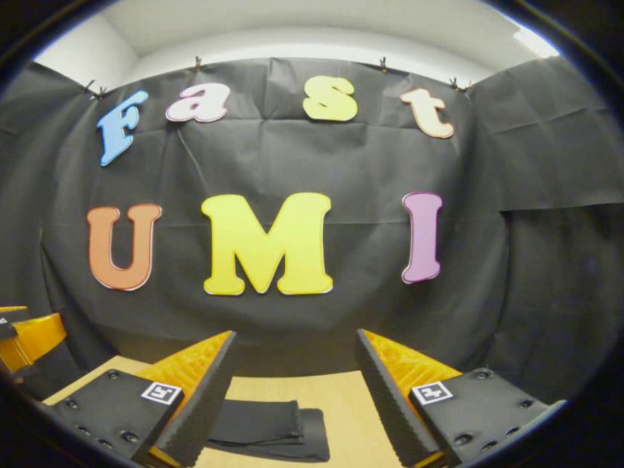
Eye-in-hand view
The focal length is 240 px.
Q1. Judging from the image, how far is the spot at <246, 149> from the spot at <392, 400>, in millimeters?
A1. 681 millimeters

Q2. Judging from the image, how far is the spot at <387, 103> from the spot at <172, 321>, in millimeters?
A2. 1103 millimeters

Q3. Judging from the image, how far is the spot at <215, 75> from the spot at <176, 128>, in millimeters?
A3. 316 millimeters

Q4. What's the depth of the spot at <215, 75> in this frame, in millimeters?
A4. 608 millimeters

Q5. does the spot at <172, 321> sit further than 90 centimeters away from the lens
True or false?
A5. false

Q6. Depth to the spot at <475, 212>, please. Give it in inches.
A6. 27.7 inches

